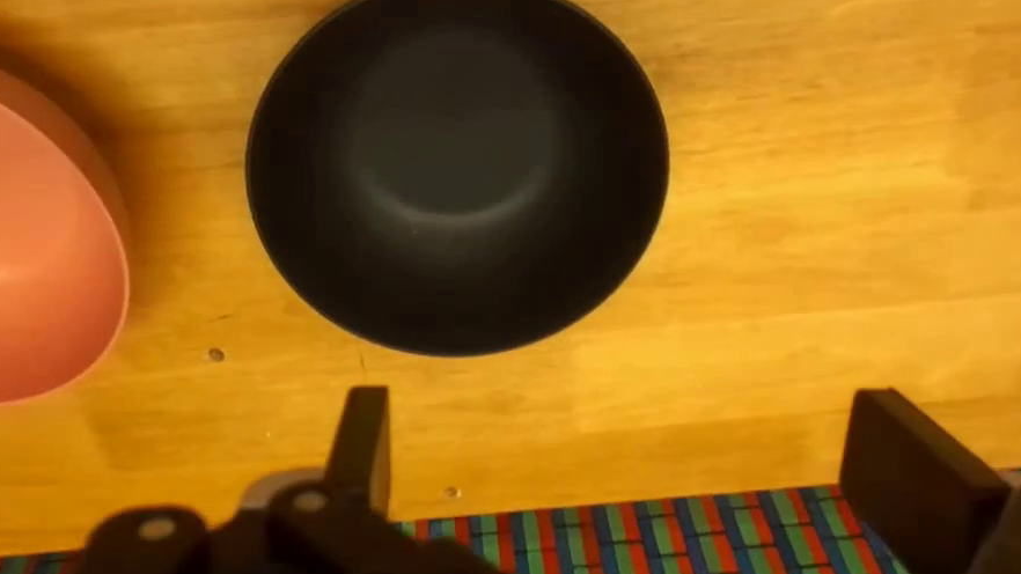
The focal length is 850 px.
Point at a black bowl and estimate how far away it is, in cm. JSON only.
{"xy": [457, 159], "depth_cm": 40.0}
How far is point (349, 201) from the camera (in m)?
0.399
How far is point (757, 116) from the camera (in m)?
0.401
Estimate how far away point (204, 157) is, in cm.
40.3
